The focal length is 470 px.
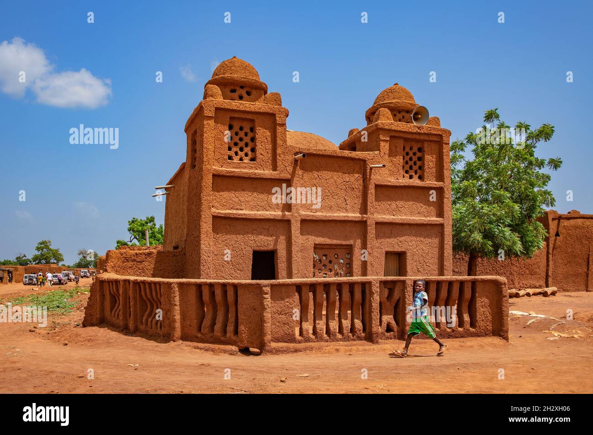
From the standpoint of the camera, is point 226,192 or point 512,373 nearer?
point 512,373

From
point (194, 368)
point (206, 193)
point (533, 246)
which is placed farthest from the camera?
point (533, 246)

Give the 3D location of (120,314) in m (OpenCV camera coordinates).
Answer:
(-3.91, 2.15, 10.37)

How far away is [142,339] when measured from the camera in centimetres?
910

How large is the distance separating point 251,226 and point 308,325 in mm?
4185

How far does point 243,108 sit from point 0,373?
8159 millimetres

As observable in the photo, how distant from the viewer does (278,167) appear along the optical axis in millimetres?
12445

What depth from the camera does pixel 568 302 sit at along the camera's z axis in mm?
17672

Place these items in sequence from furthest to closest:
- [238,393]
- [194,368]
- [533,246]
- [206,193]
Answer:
[533,246], [206,193], [194,368], [238,393]

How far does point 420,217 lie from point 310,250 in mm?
3716

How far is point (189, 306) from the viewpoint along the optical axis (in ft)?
28.4

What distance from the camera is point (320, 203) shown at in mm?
12891

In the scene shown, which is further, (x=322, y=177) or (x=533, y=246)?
(x=533, y=246)

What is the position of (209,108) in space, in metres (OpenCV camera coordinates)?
(-2.20, -2.77, 11.83)

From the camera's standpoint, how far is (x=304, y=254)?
1259 cm

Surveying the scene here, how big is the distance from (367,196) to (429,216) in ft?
7.48

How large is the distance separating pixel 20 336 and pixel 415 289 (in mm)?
8839

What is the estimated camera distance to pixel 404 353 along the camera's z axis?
27.2 feet

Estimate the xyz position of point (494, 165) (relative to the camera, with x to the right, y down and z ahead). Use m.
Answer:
(8.67, -2.26, 20.41)

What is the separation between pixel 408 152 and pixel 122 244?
34.4 metres

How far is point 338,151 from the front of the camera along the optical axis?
13.1 metres

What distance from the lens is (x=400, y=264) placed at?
1388 cm

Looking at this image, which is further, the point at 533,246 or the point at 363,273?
the point at 533,246
